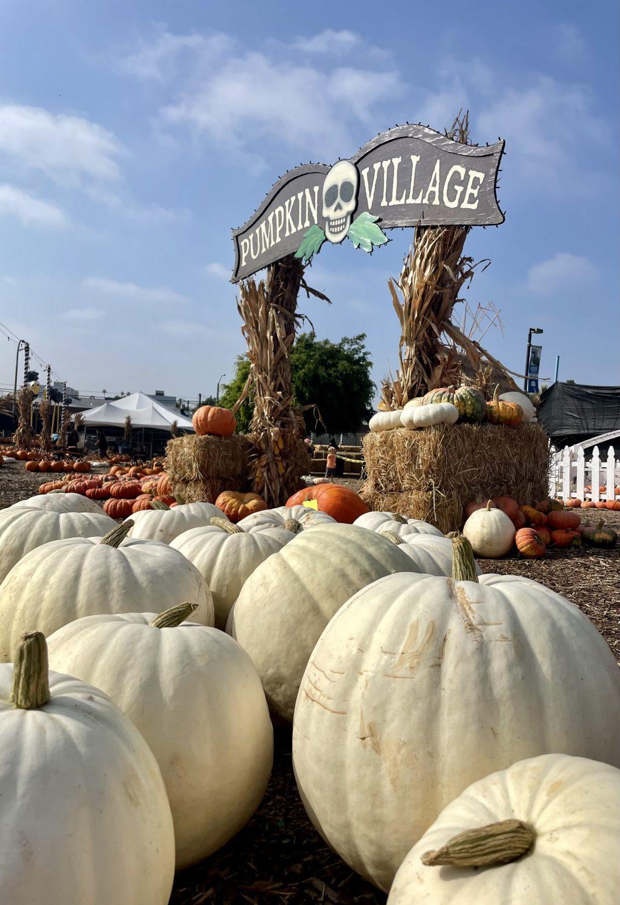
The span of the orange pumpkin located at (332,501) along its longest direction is 0.44 metres.
